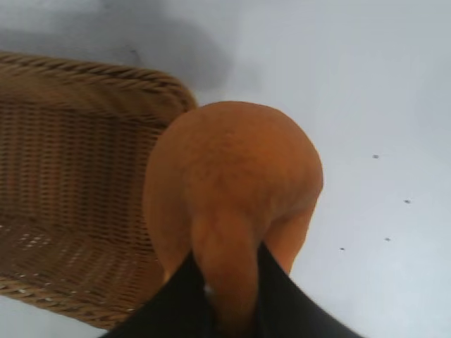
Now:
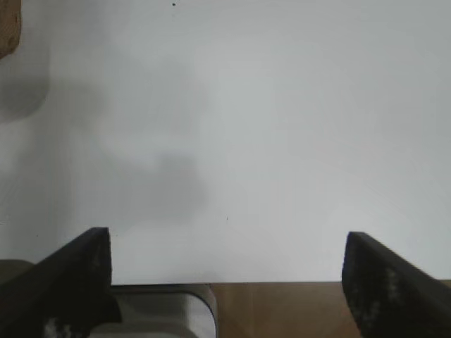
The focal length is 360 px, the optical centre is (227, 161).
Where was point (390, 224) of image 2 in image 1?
out of view
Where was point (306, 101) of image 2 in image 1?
out of view
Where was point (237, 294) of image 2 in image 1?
out of view
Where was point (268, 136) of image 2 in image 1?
out of view
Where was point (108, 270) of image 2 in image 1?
on the gripper
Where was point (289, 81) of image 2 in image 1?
out of view
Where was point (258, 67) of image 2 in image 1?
out of view
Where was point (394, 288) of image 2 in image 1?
on the gripper
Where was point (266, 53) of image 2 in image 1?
out of view
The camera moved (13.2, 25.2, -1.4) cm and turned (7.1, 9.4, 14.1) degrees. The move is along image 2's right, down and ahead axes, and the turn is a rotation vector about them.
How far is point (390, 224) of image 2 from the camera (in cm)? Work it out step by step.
In image 1: out of view, so can't triangulate
Depth by eye ≈ 30.9 cm
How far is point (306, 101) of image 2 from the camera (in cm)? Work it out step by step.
In image 1: out of view, so can't triangulate
Depth by eye ≈ 31.8 cm
